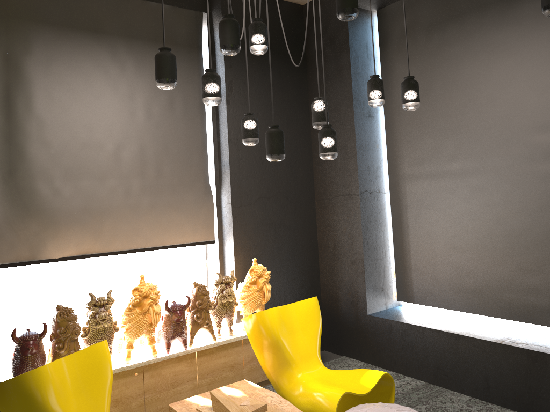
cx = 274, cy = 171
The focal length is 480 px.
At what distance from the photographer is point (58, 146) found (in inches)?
157

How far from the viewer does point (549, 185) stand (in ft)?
12.4

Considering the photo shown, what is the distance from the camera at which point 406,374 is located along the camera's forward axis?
4400 millimetres

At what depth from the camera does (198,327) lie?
3955mm

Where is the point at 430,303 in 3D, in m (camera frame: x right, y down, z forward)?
(1.53, 1.30, 4.68)

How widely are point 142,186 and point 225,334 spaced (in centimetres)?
155

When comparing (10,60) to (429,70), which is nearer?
(10,60)

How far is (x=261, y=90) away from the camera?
16.6ft

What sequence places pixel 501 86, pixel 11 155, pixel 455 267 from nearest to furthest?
1. pixel 11 155
2. pixel 501 86
3. pixel 455 267

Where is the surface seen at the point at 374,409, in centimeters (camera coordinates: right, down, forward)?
(61, 146, 292)

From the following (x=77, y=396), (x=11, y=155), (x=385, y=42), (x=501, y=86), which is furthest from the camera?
(x=385, y=42)

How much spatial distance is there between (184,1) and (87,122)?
1623 mm

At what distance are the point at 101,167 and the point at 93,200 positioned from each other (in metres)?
0.30

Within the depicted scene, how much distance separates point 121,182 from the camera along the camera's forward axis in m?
4.30

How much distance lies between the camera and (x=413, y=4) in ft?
15.7

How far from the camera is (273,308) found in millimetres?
3601

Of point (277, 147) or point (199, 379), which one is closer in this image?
point (277, 147)

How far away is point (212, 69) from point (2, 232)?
2.16m

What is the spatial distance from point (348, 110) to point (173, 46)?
189 cm

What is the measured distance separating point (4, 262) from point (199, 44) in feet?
8.87

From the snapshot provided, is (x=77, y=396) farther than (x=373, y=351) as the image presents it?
No

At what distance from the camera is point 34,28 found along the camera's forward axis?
12.9 feet

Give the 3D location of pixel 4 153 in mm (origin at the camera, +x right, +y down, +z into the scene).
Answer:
(-2144, -142, 3766)
